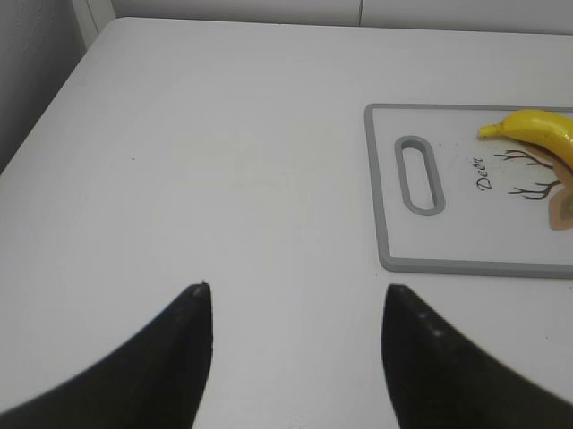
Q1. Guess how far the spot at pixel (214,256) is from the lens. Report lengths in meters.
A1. It's 0.394 m away.

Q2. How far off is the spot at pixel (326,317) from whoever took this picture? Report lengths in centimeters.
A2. About 35.6 cm.

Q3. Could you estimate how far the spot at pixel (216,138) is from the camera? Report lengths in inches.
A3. 19.6 in, roughly.

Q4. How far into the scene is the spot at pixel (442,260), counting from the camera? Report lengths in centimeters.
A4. 38.6 cm.

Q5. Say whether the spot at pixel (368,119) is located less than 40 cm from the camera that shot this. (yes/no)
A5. No.

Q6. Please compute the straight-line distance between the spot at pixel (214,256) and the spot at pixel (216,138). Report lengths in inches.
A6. Approximately 6.3 in.

